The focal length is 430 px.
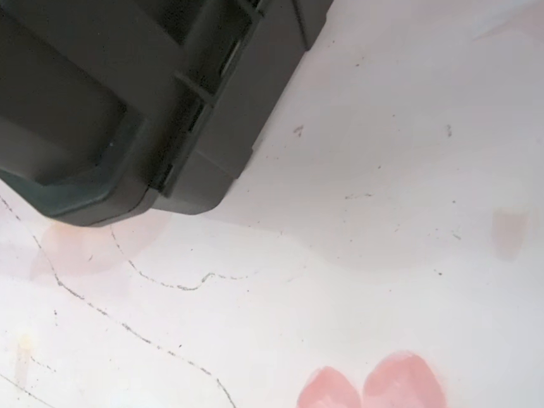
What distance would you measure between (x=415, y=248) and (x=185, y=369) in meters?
0.129

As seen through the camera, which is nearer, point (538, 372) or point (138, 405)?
point (538, 372)

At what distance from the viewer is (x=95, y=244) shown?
0.244 meters

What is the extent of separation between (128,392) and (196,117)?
0.558ft

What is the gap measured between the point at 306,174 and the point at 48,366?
0.189 metres

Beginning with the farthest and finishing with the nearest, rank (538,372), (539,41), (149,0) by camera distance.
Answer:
1. (539,41)
2. (538,372)
3. (149,0)

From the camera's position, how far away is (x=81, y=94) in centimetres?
9.9

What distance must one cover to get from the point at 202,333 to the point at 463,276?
4.98 inches

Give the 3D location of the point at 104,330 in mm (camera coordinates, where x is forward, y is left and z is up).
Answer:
(234, 99, -70)

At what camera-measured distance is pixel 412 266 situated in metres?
0.206

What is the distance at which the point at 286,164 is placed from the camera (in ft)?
0.739

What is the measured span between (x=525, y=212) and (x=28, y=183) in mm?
197

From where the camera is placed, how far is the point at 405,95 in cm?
21.8

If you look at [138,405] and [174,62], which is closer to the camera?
[174,62]

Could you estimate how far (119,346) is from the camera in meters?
0.231

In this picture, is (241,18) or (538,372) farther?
(538,372)

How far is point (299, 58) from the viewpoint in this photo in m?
0.219

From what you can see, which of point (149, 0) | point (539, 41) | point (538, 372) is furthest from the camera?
point (539, 41)

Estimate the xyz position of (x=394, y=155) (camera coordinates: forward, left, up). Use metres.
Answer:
(0.215, -0.056, 0.021)

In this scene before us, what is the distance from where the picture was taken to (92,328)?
0.774 feet

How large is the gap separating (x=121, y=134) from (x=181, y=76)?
0.022 meters

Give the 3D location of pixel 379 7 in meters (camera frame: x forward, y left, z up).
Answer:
(0.226, -0.050, 0.089)

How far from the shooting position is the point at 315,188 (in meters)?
0.220
